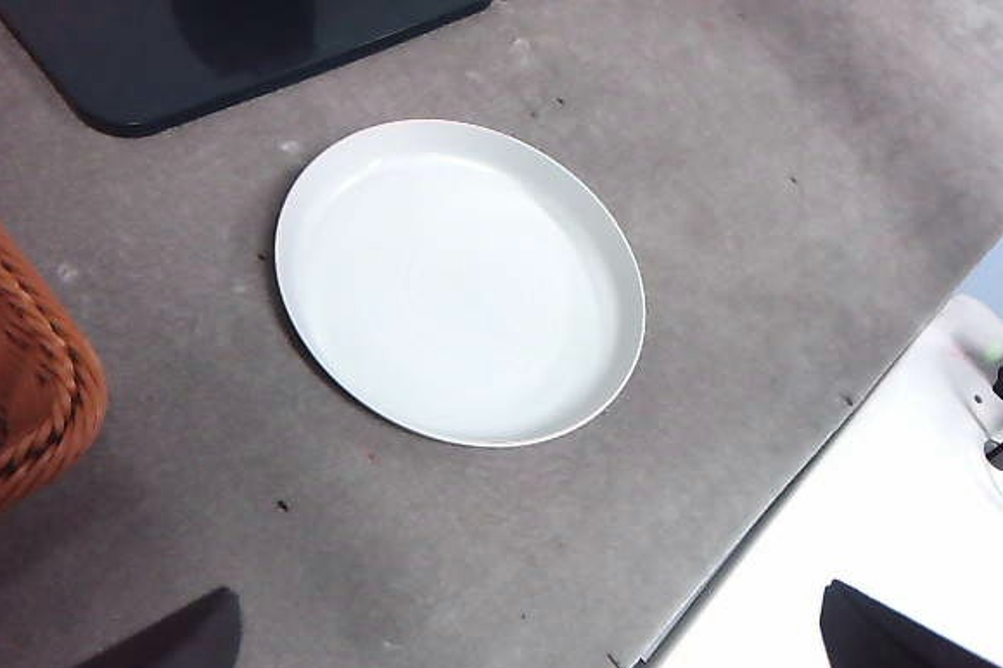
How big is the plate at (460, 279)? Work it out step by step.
Real span ~ 18.7 cm
Edges: (295, 184), (625, 383)
Span in pixels = sqrt((625 - 295)**2 + (383 - 184)**2) = 385 px
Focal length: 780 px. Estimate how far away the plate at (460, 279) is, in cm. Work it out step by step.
Depth = focal length * real span / span in pixels = 780 * 18.7 / 385 = 37.9 cm
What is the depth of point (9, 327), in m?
0.268
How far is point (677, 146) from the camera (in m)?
0.503
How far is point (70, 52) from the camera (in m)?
0.373
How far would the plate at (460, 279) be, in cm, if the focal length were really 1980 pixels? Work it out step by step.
Depth = focal length * real span / span in pixels = 1980 * 18.7 / 385 = 96.2 cm
